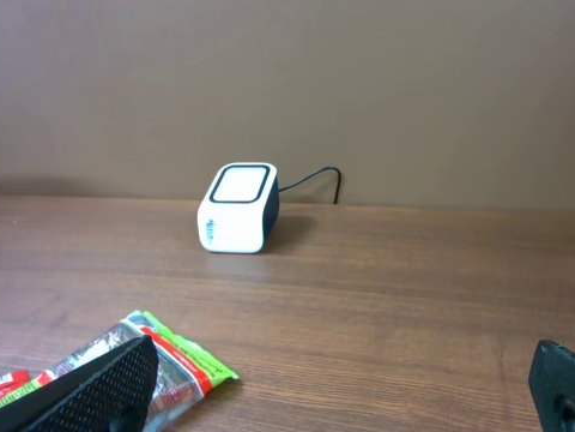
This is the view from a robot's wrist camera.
the white barcode scanner seen at (240, 205) width, estimated ... 103 millimeters.
distance camera to the white barcode scanner seen at (240, 205) ... 501 millimeters.
